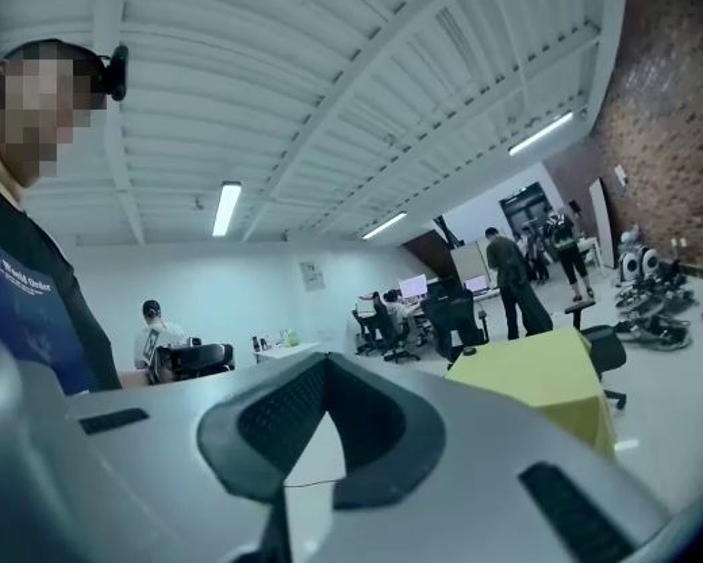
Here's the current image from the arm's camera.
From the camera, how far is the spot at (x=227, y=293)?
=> Around 2967 millimeters.
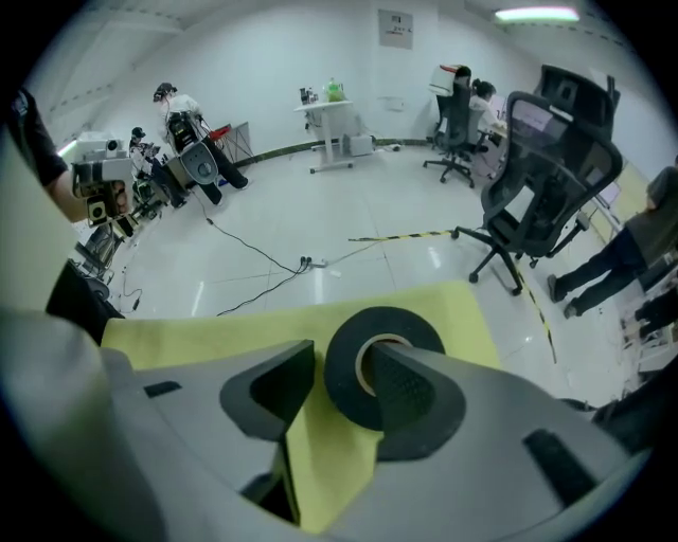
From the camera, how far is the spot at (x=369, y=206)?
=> Around 1352 millimeters.
